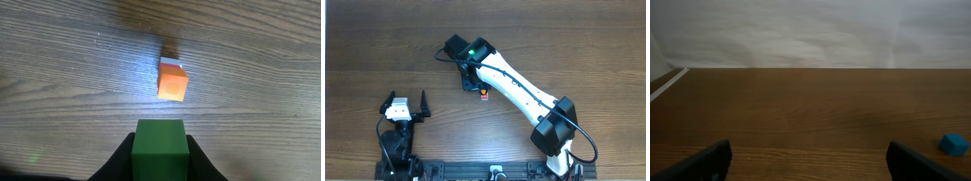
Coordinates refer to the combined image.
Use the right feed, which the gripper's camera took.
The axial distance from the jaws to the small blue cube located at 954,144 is 15cm.
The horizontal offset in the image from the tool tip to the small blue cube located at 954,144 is 25cm right.
